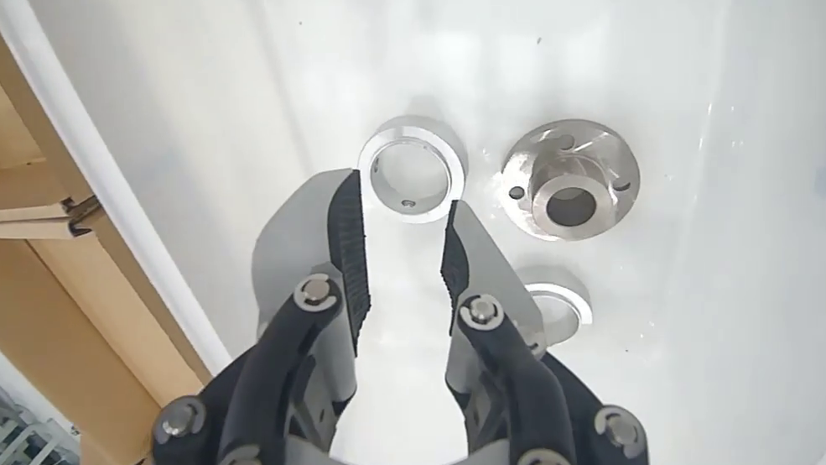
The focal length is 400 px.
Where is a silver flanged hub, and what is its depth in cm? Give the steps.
Pixel: (571, 178)
Edge pixels: (501, 177), (639, 182)
Size in the image = √((639 − 501)² + (182 − 177)²) = 138 px
Physical size ≈ 5.4 cm
Depth = focal length × physical size ÷ size in the image = 400 × 5.4 ÷ 138 = 15.7 cm
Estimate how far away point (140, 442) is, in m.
0.414
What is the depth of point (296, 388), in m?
0.074
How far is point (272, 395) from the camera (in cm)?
7.1
